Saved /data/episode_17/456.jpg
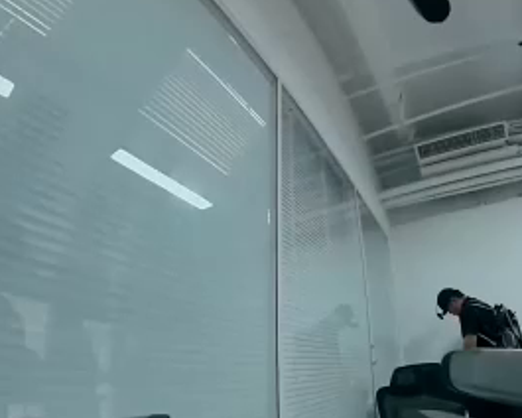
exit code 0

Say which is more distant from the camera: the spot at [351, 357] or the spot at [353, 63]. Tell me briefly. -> The spot at [353, 63] sits farther back.
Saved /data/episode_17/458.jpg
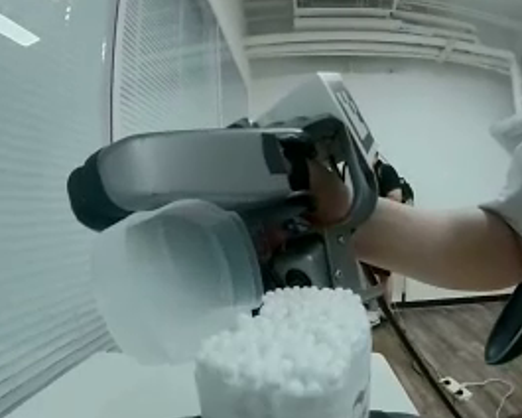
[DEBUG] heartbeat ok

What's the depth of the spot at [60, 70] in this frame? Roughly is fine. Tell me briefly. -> 2 feet, roughly.
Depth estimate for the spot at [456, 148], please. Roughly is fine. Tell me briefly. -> Looks like 9 feet.
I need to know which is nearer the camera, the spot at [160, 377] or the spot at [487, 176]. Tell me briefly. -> It's the spot at [160, 377].
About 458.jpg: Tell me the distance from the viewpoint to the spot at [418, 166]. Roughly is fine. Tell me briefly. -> The depth is 9 feet.
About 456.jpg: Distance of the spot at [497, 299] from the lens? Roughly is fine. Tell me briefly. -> I'd say 7 feet.
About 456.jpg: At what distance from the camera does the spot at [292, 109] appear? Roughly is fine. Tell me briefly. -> Maybe 5 feet.
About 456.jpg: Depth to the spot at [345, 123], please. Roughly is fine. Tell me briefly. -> I'd estimate 8 feet.
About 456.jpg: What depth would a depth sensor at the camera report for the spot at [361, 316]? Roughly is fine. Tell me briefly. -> 5 feet, roughly.
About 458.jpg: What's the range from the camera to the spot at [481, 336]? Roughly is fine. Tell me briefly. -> About 6 feet from the camera.
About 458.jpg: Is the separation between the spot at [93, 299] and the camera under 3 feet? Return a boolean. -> True
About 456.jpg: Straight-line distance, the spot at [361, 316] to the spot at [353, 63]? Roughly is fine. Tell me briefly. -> roughly 7 feet
